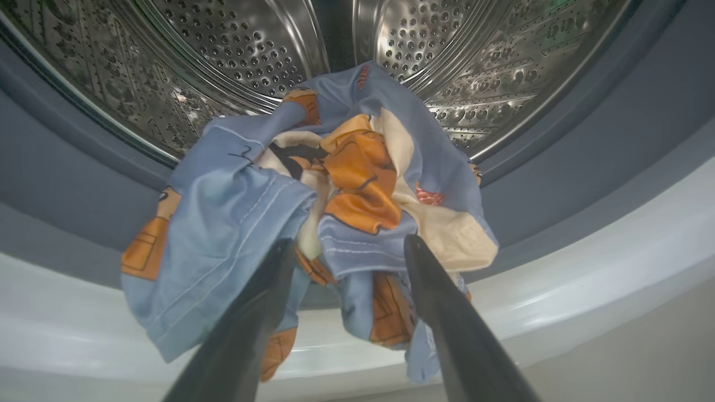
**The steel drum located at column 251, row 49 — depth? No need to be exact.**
37 cm

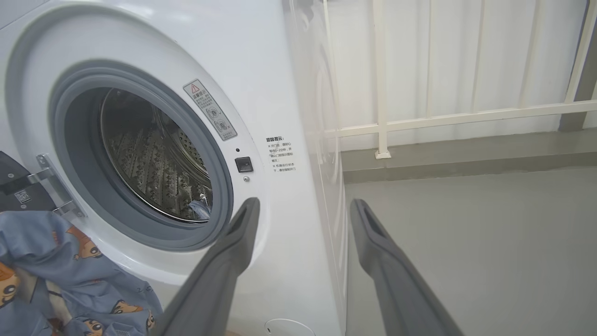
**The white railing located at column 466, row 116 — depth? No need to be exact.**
103 cm

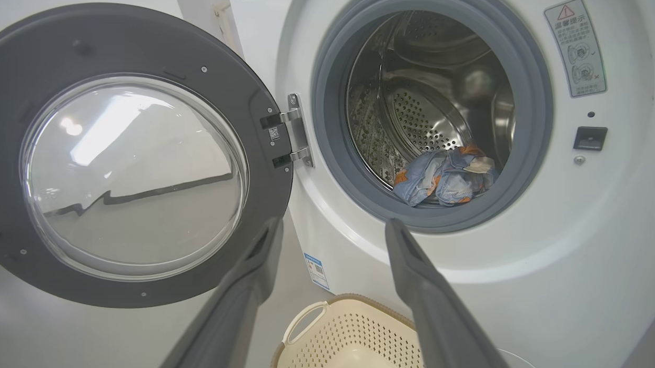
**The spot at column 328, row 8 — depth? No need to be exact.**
36 cm

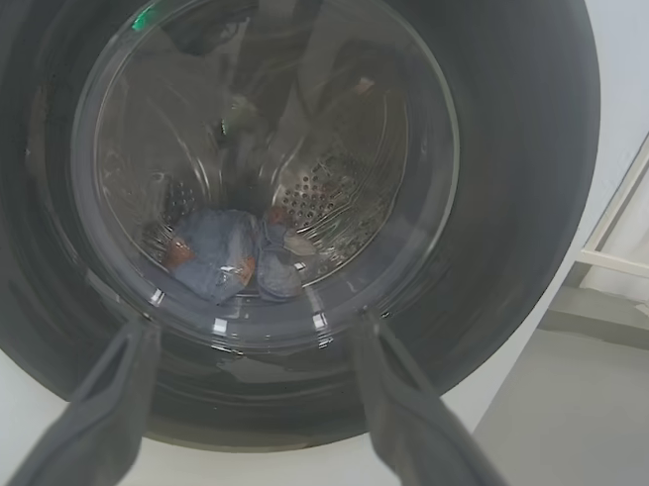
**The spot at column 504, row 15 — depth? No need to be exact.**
33 cm

